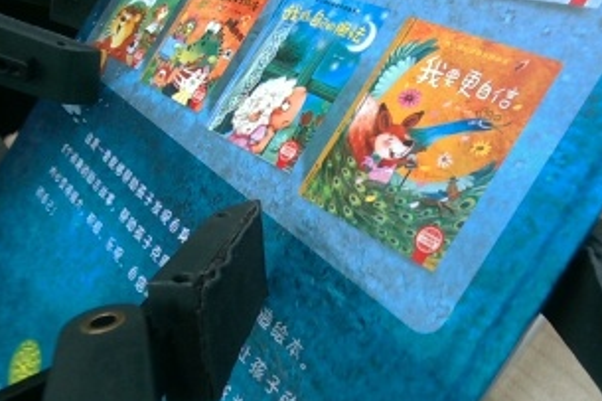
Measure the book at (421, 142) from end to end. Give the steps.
Physical size: about 4.6 cm
Endpoints: (366, 232), (485, 39)
Size in the image = sqrt((485 - 366)^2 + (232 - 39)^2) = 227 px
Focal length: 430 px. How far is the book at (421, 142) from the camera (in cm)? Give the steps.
Depth = focal length * physical size / size in the image = 430 * 4.6 / 227 = 8.7 cm
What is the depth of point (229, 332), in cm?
7.4
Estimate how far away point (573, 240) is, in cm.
7.2
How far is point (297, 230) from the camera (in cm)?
9.6
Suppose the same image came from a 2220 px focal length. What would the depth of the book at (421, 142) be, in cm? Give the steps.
Depth = focal length * physical size / size in the image = 2220 * 4.6 / 227 = 45.0 cm
